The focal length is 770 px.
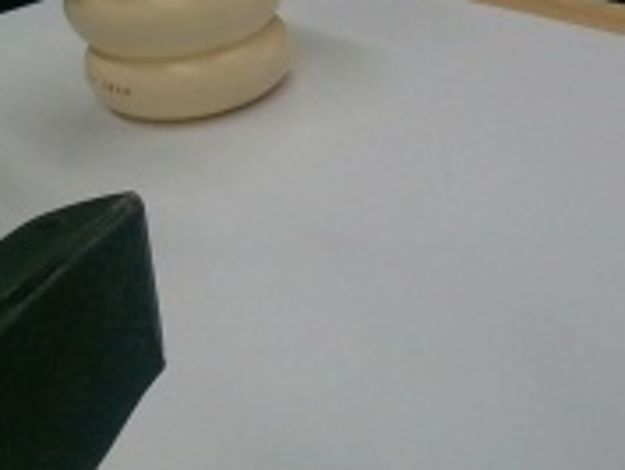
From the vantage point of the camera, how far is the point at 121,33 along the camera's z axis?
360 mm

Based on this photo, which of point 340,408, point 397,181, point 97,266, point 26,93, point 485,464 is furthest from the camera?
point 26,93

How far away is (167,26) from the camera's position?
13.95 inches

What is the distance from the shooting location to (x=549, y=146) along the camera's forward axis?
0.32 metres

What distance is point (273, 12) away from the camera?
379mm

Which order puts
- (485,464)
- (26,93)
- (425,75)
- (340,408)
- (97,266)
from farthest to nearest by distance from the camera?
(26,93)
(425,75)
(340,408)
(485,464)
(97,266)

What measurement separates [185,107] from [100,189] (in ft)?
0.20

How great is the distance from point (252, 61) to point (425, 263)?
6.27 inches

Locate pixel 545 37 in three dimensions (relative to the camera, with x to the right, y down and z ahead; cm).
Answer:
(13.2, -11.3, 41.7)

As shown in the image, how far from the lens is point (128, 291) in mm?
87

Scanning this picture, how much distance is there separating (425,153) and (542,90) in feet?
0.27

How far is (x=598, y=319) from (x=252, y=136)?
19.3 centimetres

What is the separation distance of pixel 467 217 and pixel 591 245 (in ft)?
0.16

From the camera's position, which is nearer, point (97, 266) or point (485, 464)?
point (97, 266)

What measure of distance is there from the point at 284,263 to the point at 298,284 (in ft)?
0.05

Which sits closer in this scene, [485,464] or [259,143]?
[485,464]

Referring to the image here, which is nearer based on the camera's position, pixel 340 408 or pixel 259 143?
pixel 340 408

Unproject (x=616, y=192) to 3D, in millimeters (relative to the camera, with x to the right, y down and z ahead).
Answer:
(118, -16, 285)

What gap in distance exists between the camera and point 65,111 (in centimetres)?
41.3

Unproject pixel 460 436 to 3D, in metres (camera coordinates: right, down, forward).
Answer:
(0.040, 0.054, 0.205)

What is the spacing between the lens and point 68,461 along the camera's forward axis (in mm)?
78

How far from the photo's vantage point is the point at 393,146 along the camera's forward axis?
340 millimetres

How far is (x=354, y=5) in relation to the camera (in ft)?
1.63
